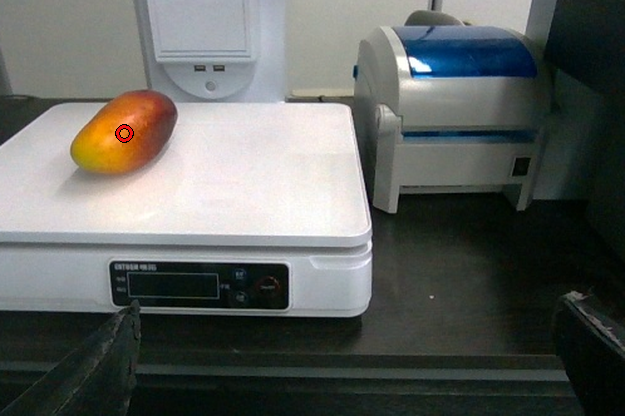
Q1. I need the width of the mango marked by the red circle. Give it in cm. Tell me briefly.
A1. Somewhere near 5.9 centimeters.

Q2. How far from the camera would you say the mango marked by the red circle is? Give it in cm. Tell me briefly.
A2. Close to 41.6 centimeters.

